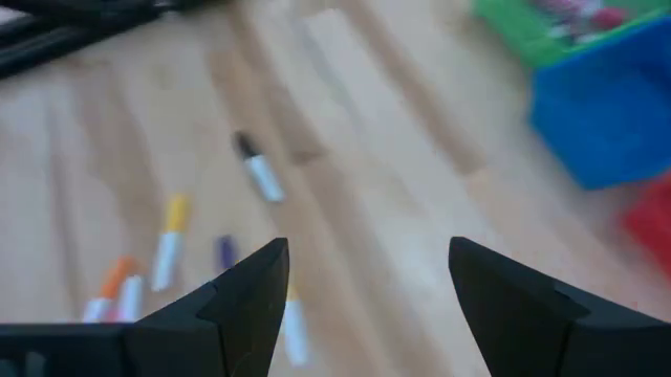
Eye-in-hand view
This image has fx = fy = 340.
Relative to the gripper, the yellow cap at column 178, row 207 is on the left.
The fingertips would draw even with the yellow cap at column 178, row 207 after a forward move of 20.1 centimeters.
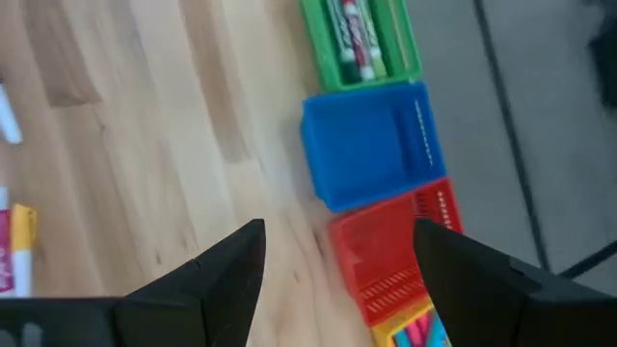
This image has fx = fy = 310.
Relative to the gripper, the yellow cap is on the left.
The fingertips would draw even with the yellow cap after a forward move of 13.1 centimeters.
